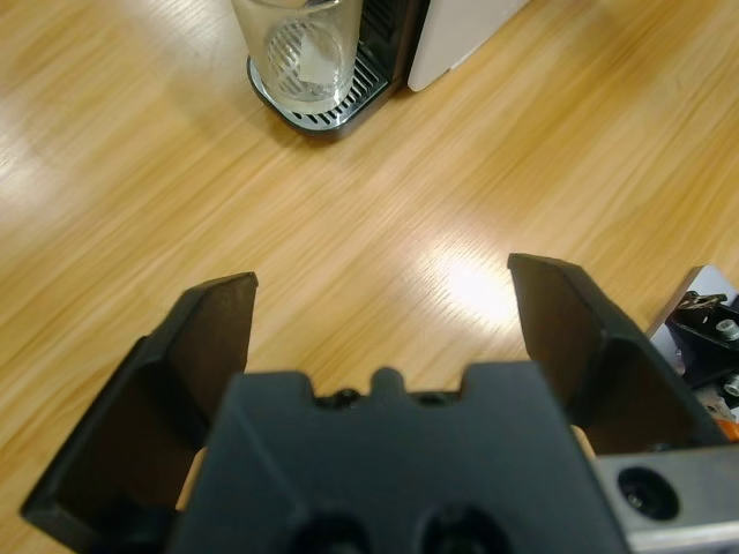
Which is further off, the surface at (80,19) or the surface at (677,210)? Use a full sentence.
Between the surface at (677,210) and the surface at (80,19), the one that lies farther from the camera is the surface at (677,210).
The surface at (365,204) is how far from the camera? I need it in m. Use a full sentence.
Seen from the camera, the surface at (365,204) lies at a depth of 0.258 metres.
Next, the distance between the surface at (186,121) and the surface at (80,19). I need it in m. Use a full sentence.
As the crow flies, the surface at (186,121) to the surface at (80,19) is 0.117 metres.
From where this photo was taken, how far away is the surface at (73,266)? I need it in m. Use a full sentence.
The surface at (73,266) lies at roughly 0.227 metres from the camera.
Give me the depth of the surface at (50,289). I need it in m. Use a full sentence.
The camera sees the surface at (50,289) at a depth of 0.223 metres.
